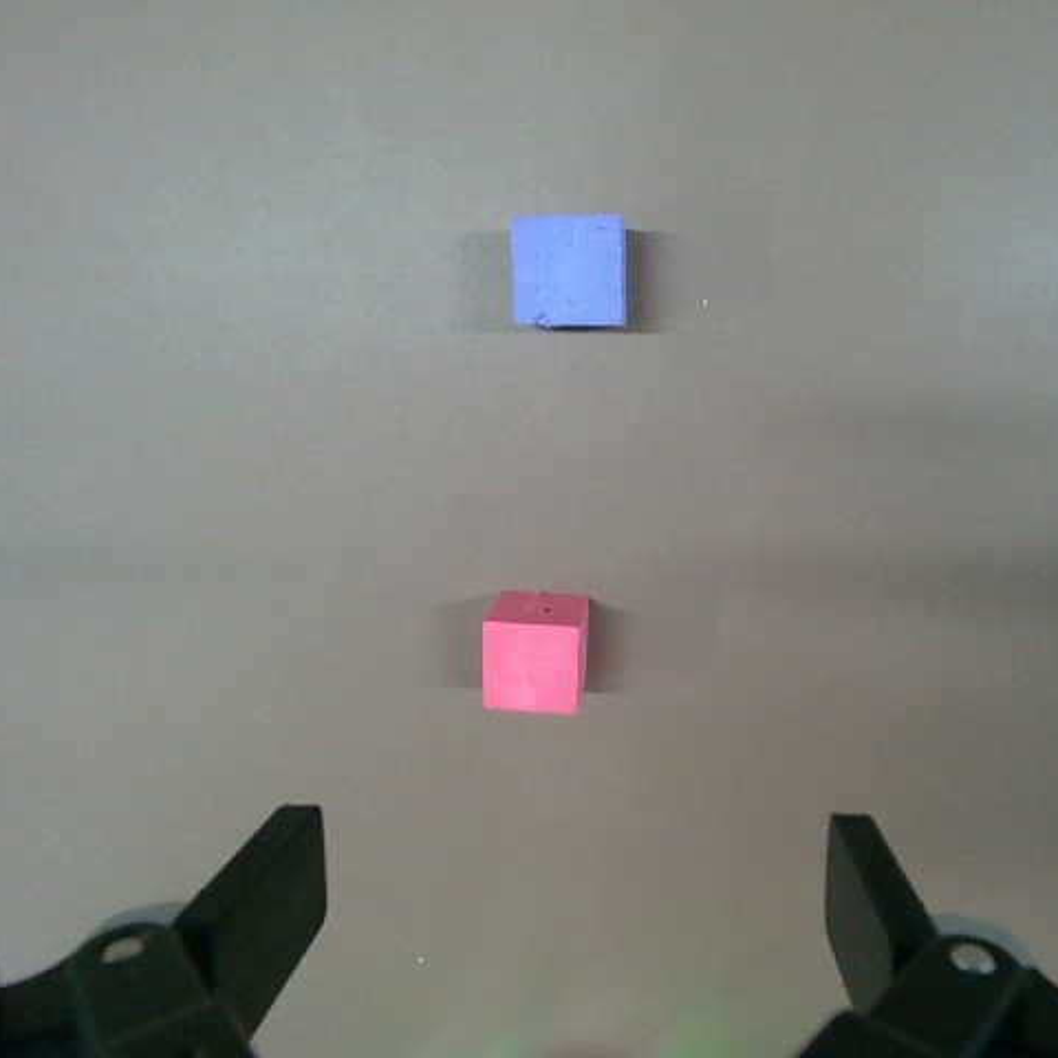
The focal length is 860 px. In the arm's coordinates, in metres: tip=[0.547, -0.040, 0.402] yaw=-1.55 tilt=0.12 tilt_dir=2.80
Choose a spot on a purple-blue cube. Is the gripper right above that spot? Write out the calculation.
Purple-blue cube: at (569, 270)
Where the gripper would land: (642, 508)
Error right in the image ≈ -0.036 m
Error up in the image ≈ 0.146 m
Image right, in the arm's axes = (cos(yaw), sin(yaw)) = (cos(-1.55), sin(-1.55)) = (0.021, -1.000)
Image up, in the arm's axes = (-sin(yaw), cos(yaw)) = (1.000, 0.021)
Move = error right × image right + error up × image up = -0.036 × (0.021, -1.000) + 0.146 × (1.000, 0.021) = (0.145, 0.039) m
Goal = tip + move = (0.547, -0.040) + (0.145, 0.039) = (0.692, -0.001) m
Length of the move = √(0.145² + 0.039²) = 0.150 m
Lined up (within 0.02 m)? 0.150 ≥ 0.02, so no
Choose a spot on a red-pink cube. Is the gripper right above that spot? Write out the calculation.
Red-pink cube: at (534, 655)
Where the gripper would land: (642, 508)
Error right in the image ≈ -0.066 m
Error up in the image ≈ -0.083 m
Image right, in the arm's axes = (cos(yaw), sin(yaw)) = (cos(-1.55), sin(-1.55)) = (0.021, -1.000)
Image up, in the arm's axes = (-sin(yaw), cos(yaw)) = (1.000, 0.021)
Move = error right × image right + error up × image up = -0.066 × (0.021, -1.000) + (-0.083) × (1.000, 0.021) = (-0.084, 0.064) m
Goal = tip + move = (0.547, -0.040) + (-0.084, 0.064) = (0.463, 0.024) m
Length of the move = √((-0.084)² + 0.064²) = 0.106 m
Lined up (within 0.02 m)? 0.106 ≥ 0.02, so no
